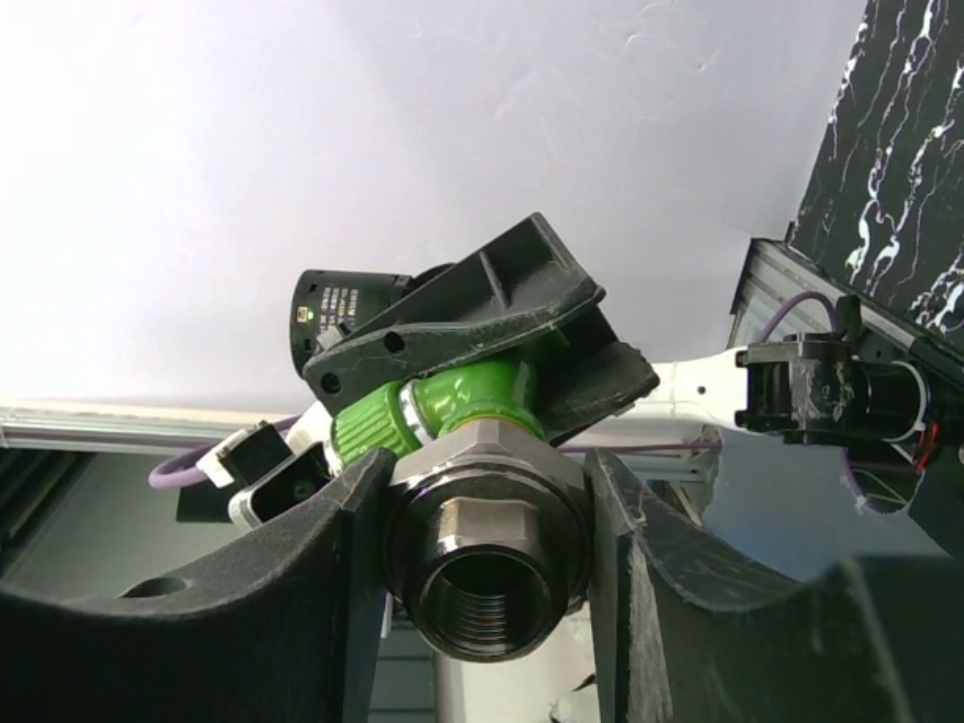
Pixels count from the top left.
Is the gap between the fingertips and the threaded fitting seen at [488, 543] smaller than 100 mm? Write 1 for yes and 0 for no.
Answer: 1
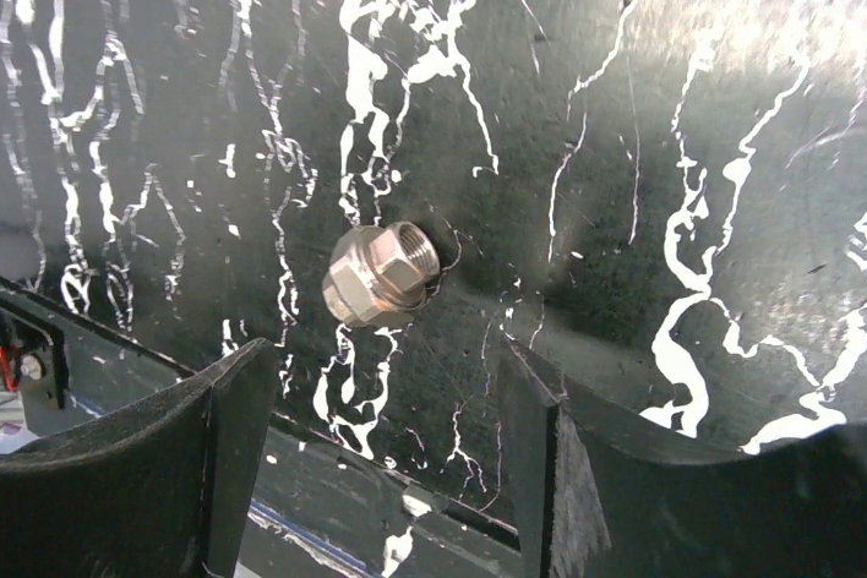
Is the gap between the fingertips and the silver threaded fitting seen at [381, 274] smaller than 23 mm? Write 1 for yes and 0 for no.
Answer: 0
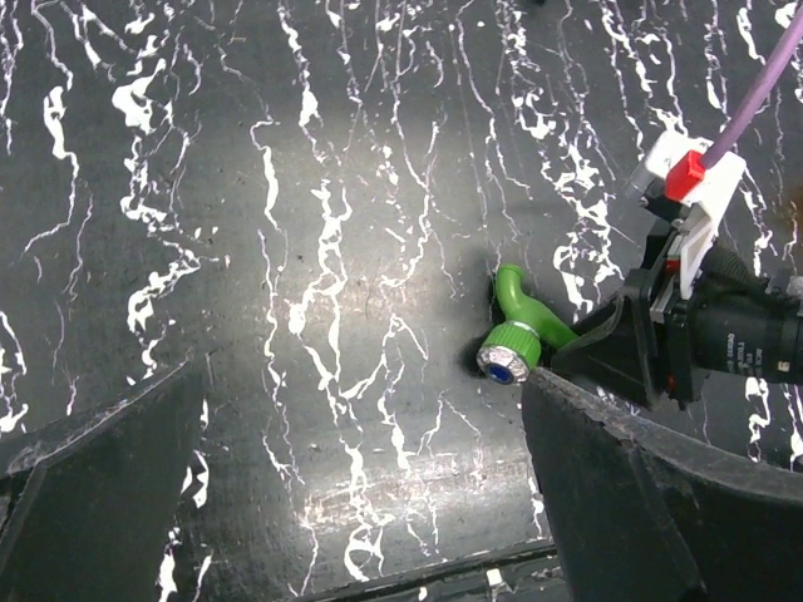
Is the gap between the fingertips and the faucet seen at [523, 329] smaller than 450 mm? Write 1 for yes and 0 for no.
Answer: 1
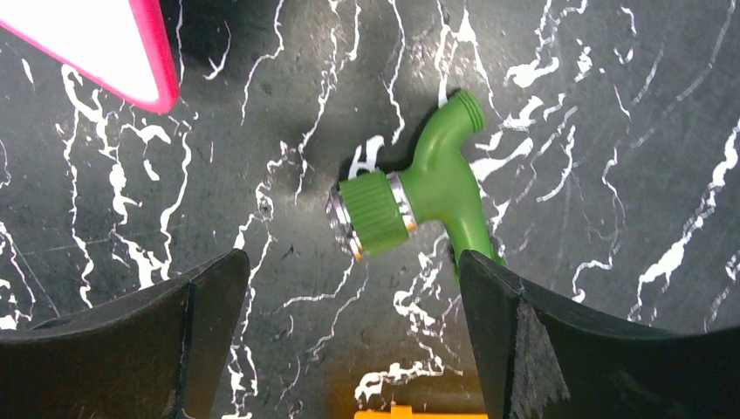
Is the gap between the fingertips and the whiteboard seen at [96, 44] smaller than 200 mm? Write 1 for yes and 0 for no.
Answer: 1
